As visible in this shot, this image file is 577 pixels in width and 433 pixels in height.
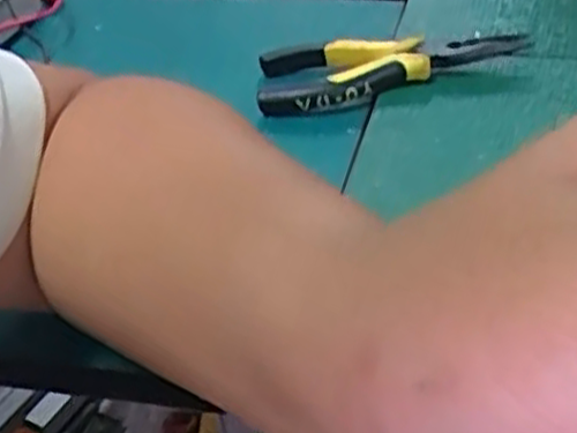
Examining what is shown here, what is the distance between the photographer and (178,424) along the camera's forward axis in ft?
3.260

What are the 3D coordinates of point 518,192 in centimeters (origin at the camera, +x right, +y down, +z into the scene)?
(3.2, -0.3, 11.6)

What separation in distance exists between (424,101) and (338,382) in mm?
345

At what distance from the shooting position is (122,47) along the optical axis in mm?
587

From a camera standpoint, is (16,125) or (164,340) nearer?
(164,340)

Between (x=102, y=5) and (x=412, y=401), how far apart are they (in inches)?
20.98

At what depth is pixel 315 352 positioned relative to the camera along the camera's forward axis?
14.0 centimetres

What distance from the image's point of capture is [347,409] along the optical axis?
0.429 feet

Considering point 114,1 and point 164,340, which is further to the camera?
point 114,1

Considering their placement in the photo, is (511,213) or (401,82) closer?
(511,213)

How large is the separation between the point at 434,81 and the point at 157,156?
0.250 m

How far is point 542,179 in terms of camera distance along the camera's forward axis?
113 mm

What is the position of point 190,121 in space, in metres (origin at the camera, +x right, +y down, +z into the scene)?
(-0.032, -0.032, 0.283)

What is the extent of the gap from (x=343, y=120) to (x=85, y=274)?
0.235m

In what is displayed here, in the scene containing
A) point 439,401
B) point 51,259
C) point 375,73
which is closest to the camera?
point 439,401

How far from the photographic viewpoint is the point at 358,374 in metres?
0.125

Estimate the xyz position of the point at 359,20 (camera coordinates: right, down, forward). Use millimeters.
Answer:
(50, -137, 585)

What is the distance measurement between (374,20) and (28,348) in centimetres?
34.2

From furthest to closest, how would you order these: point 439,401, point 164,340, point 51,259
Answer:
point 51,259 > point 164,340 > point 439,401

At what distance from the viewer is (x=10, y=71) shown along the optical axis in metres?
0.312

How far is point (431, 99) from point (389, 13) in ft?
0.470

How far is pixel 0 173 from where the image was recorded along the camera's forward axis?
28.9 cm

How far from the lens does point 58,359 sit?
346 mm
